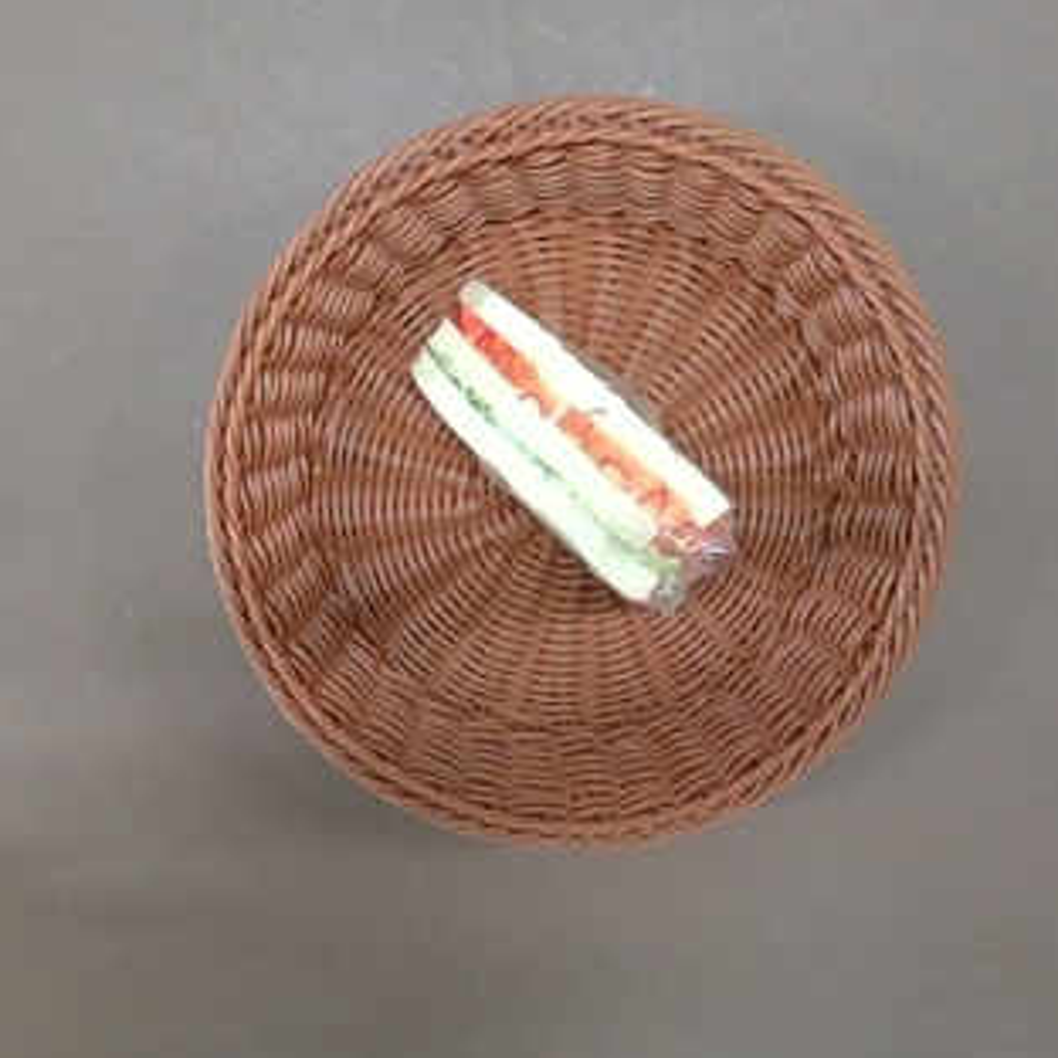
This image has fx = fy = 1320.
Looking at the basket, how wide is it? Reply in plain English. It measures about 0.287 metres.
